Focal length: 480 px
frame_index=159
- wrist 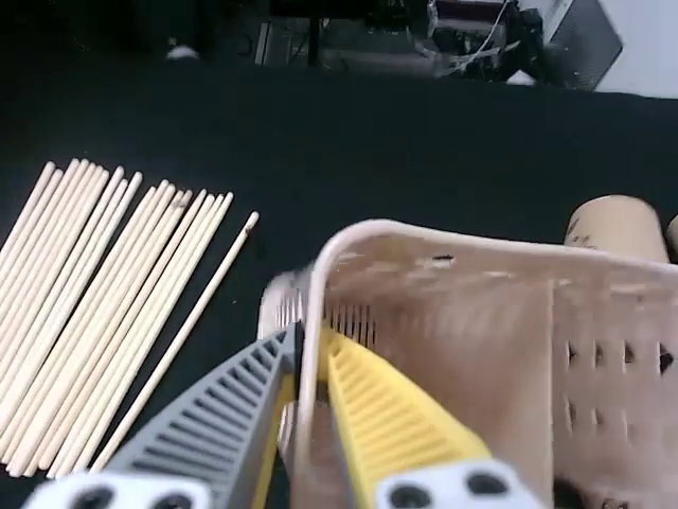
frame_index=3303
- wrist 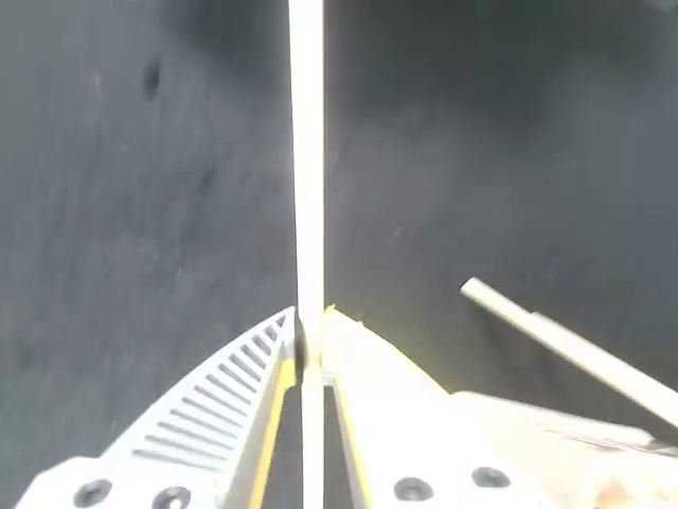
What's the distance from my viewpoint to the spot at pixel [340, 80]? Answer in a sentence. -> The scene depth at the spot at pixel [340, 80] is 37.5 centimeters.
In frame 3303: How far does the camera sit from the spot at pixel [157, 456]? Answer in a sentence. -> Measured from the camera, the spot at pixel [157, 456] is 8.3 centimeters away.
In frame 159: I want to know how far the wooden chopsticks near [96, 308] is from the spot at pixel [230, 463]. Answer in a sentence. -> The actual distance between the wooden chopsticks near [96, 308] and the spot at pixel [230, 463] is close to 26.1 centimeters.
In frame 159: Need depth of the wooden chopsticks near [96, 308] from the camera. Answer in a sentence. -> By my estimate, the wooden chopsticks near [96, 308] are 30.5 centimeters from the camera.
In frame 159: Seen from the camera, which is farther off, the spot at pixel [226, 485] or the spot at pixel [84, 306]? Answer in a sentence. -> Between the spot at pixel [226, 485] and the spot at pixel [84, 306], the more distant from the lens is the spot at pixel [84, 306].
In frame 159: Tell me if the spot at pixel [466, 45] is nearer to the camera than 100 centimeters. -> No
